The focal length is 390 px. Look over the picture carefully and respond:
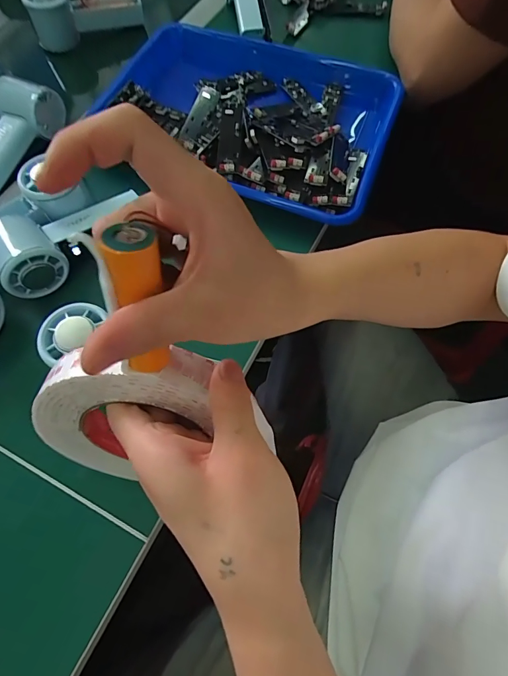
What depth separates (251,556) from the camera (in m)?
0.164

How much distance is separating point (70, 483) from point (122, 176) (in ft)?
0.963

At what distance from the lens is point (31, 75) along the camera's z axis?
77.2 centimetres

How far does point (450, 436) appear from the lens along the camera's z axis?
424 millimetres

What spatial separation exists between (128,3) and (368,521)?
2.449ft

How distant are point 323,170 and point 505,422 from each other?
320mm

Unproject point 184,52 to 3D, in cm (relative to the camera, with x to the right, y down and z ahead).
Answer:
(-9.4, -38.7, 51.9)

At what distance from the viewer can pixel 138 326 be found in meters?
0.151

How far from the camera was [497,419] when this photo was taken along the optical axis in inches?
15.96

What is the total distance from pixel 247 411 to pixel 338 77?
19.15 inches

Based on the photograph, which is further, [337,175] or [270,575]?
[337,175]

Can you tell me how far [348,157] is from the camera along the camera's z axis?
0.432 meters

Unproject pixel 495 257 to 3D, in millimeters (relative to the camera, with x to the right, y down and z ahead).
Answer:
(197, -66, 314)

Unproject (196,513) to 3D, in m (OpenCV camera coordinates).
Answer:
(-0.025, 0.076, 0.171)

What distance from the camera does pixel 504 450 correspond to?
1.001 ft

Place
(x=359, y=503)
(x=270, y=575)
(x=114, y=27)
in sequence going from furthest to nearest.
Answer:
(x=114, y=27) → (x=359, y=503) → (x=270, y=575)

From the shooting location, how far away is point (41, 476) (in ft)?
1.036

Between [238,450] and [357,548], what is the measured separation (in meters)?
0.296

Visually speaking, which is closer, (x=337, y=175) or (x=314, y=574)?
(x=337, y=175)

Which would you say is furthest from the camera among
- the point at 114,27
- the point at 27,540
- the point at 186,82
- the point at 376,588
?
the point at 114,27

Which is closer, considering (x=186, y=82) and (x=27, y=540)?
(x=27, y=540)

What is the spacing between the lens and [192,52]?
0.520m

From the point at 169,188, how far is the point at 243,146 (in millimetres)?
303
